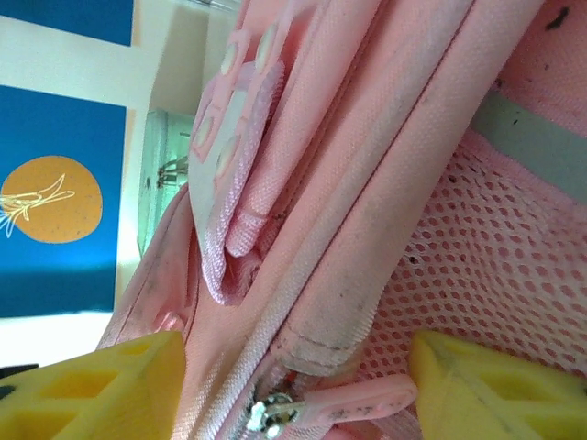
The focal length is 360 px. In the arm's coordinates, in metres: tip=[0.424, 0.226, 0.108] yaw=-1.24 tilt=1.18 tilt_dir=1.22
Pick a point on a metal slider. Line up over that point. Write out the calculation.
Metal slider: pixel (269, 415)
Going straight down, the gripper lands at: (296, 348)
Gap right in the picture ≈ 0.011 m (measured parallel to the ground, though from here the point appears left of the landing spot)
Gap up in the picture ≈ -0.011 m
Picture right, in the arm's axes = (cos(yaw), sin(yaw)) = (cos(-1.24), sin(-1.24)) = (0.325, -0.946)
Picture up, in the arm's axes = (-sin(yaw), cos(yaw)) = (0.946, 0.325)
Move = gap right × picture right + gap up × picture up = 0.011 × (0.325, -0.946) + (-0.011) × (0.946, 0.325) = (-0.007, -0.014) m
Goal = tip + move = (0.424, 0.226) + (-0.007, -0.014) = (0.417, 0.212) m
Distance to move = √((-0.007)² + (-0.014)²) = 0.016 m
Lined up already (within 0.02 m)? 0.016 < 0.02, so yes
